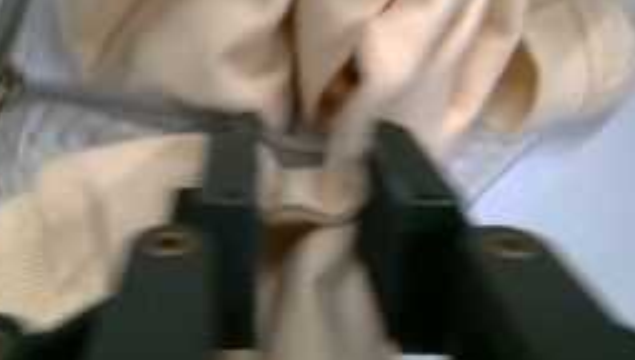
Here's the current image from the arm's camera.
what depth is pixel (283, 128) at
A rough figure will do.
11 cm
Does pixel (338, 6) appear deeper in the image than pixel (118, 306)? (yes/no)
Yes
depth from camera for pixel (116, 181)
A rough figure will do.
10 cm
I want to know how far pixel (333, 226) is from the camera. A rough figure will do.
10 cm
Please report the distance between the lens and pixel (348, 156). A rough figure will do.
10 cm
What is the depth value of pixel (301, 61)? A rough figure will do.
11 cm
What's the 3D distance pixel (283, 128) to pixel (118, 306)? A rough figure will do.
6 cm
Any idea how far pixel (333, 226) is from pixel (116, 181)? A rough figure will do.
4 cm
